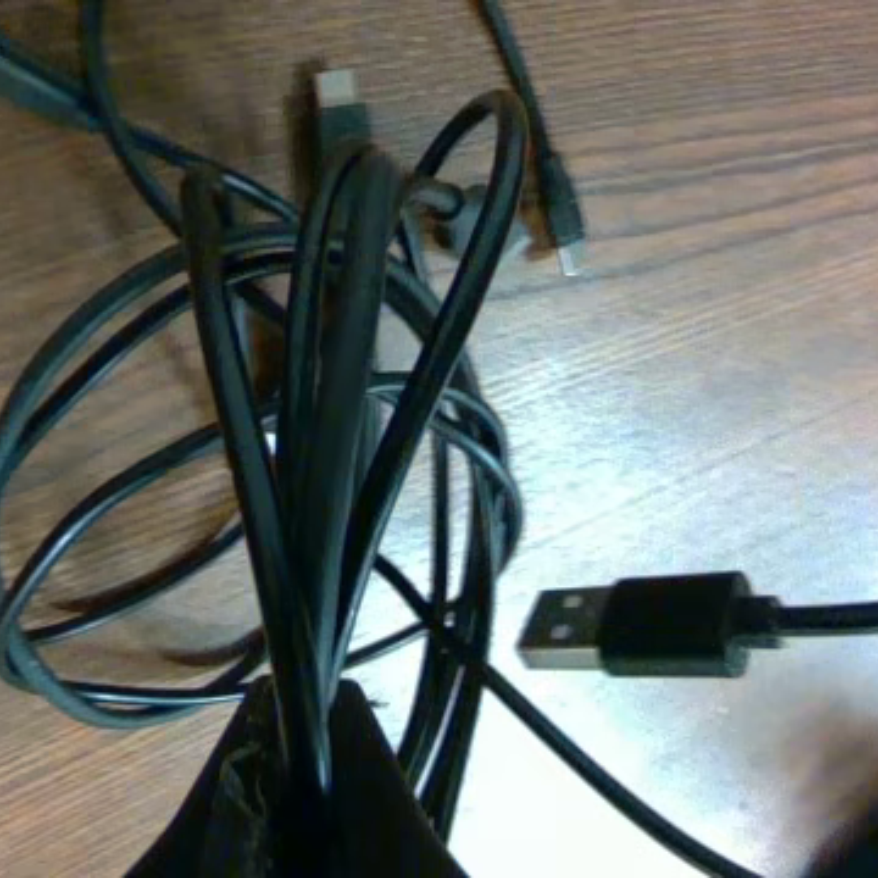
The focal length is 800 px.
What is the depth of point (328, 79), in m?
0.16
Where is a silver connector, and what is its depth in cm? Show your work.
Pixel: (557, 647)
Endpoints: (559, 669), (566, 591)
Apparent span = √((566 − 559)² + (669 − 591)²) = 78 px
Actual span ≈ 1.1 cm
Distance from the camera = focal length × actual span ÷ apparent span = 800 × 1.1 ÷ 78 = 11.3 cm
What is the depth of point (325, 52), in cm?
15.6
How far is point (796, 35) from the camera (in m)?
0.22
